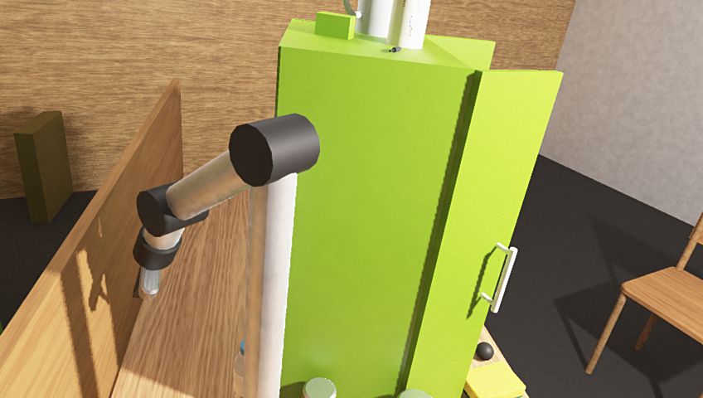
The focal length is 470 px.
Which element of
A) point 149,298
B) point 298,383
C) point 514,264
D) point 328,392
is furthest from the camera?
point 514,264

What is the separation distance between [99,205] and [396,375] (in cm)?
56.3

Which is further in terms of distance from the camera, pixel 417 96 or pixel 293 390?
pixel 293 390

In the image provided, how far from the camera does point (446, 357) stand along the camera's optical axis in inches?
32.02

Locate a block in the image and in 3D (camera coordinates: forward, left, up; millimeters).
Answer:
[335,25], at (659, 23, 244)

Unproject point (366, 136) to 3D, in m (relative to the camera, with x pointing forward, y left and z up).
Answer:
(0.594, -0.018, 0.079)

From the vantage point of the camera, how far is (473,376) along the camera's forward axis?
94.1 centimetres

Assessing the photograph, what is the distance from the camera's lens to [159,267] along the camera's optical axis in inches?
27.10

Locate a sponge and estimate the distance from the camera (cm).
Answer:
(493, 382), 93.1 cm

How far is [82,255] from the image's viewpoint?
2.228 feet

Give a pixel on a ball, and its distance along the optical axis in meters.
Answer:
(484,351), 1.005 meters

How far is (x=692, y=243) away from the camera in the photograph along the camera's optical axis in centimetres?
197.3

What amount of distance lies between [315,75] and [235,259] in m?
0.802

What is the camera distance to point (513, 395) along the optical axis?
92.7 cm

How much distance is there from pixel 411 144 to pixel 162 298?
760 mm

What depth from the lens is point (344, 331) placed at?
2.411 ft

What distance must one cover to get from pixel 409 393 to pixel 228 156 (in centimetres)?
50.2

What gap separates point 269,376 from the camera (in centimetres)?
59.7

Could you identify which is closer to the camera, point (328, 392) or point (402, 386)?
point (328, 392)

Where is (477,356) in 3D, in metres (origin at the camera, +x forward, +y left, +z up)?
(1.020, -0.273, -0.342)
